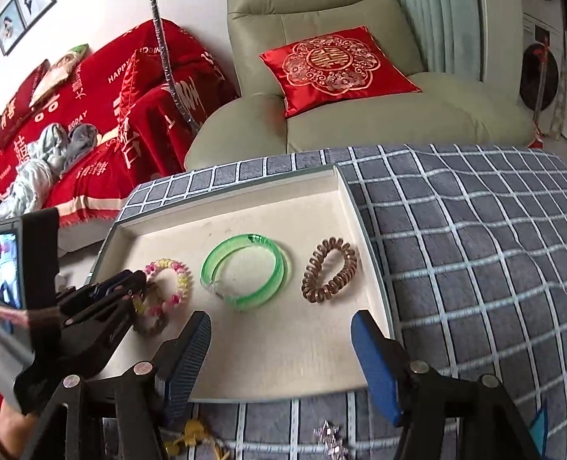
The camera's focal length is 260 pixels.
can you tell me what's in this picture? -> a gripper reaches toward a shallow tray holding a few bands and a green ring on a checked tablecloth, with a green armchair and a red-covered sofa behind.
Need to know the nearer one: the checked cloth @ [501, 257] or the red cushion @ [330, 64]. Use a full sentence. -> Comparing how far the checked cloth @ [501, 257] and the red cushion @ [330, 64] are from the camera, the nearer is the checked cloth.
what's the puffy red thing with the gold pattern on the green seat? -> a cushion
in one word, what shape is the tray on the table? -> rectangular
distance camera the cream tray @ [321, 355]
Give it in centimetres. Roughly is fine. Use a full sentence. -> The camera is separated from the cream tray @ [321, 355] by 17cm.
